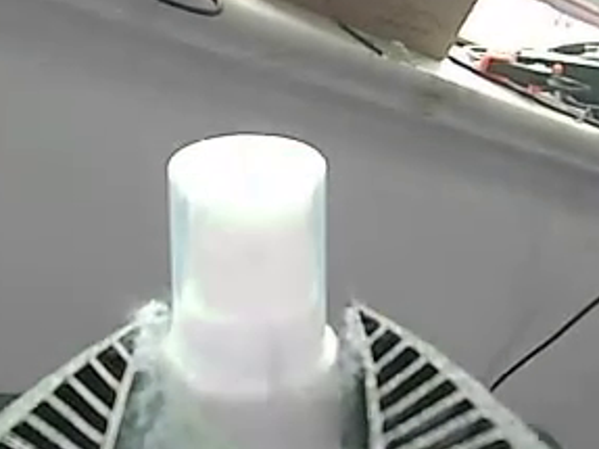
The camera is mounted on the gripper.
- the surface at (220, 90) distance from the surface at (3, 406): 8.7 inches
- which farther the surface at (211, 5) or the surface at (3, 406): The surface at (3, 406)
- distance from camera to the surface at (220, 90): 20.4 inches
